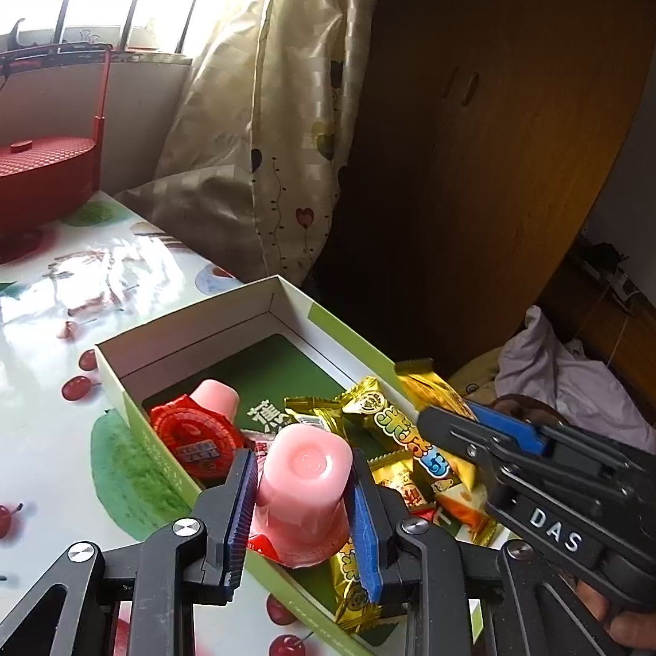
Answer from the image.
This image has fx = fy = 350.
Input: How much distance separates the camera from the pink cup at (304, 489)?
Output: 9.4 cm
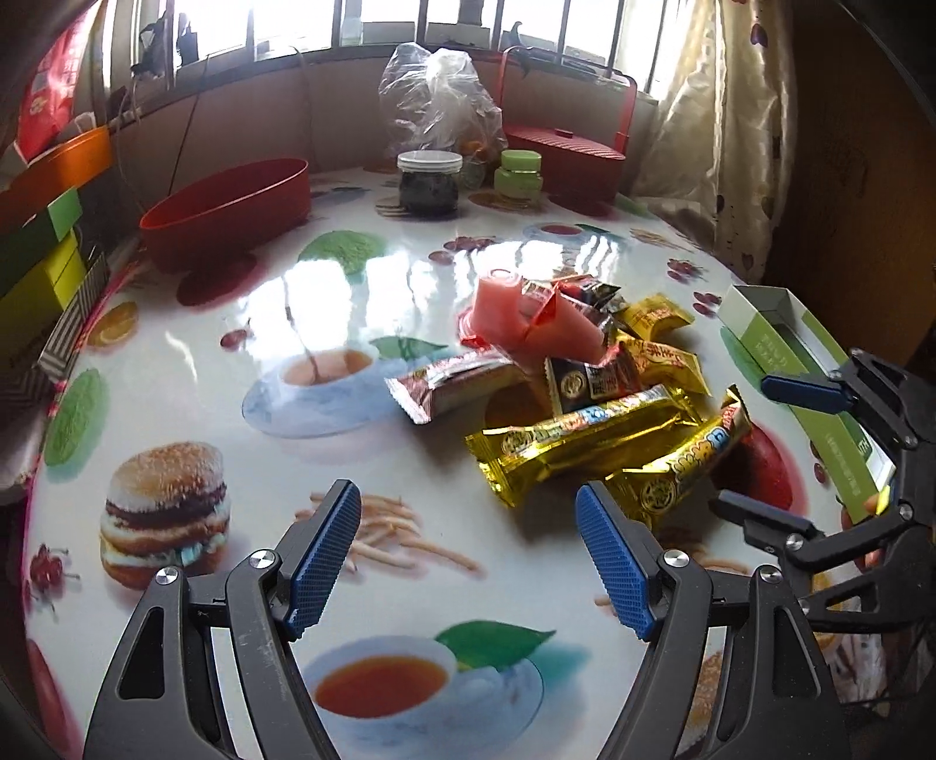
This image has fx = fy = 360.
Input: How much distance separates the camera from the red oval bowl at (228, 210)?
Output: 24.2 cm
